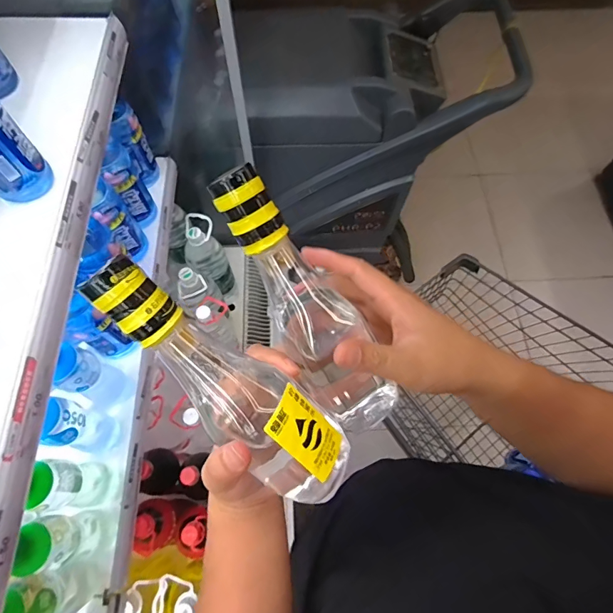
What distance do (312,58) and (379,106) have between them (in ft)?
0.68

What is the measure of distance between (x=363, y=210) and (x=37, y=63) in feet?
2.98

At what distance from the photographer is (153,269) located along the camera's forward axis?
2.702 feet

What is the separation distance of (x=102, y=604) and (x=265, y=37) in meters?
1.17

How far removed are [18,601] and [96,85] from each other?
66.7 centimetres

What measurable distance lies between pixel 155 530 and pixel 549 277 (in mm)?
1957

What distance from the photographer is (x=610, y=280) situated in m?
1.77

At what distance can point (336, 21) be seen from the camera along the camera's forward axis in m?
1.01

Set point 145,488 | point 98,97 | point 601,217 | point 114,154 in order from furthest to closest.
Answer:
point 601,217 > point 145,488 > point 114,154 > point 98,97

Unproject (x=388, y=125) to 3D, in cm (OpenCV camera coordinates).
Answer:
(20.2, -44.8, 99.2)

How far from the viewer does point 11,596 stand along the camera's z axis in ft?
1.42

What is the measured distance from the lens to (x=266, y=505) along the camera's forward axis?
342 mm

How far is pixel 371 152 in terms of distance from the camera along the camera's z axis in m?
1.07

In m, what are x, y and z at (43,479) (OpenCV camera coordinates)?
(-0.313, 0.205, 0.476)

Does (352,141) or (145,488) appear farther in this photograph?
(352,141)

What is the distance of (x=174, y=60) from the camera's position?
3.444 feet

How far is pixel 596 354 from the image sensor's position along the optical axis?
89.1cm

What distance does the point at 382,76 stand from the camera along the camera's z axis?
3.286ft

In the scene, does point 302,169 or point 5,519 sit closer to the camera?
point 5,519

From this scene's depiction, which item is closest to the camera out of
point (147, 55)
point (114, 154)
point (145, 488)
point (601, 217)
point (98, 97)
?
point (98, 97)

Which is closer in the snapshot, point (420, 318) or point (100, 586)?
point (420, 318)

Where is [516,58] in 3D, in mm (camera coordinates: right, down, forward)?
(496, -586, 947)

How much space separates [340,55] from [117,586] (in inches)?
46.73
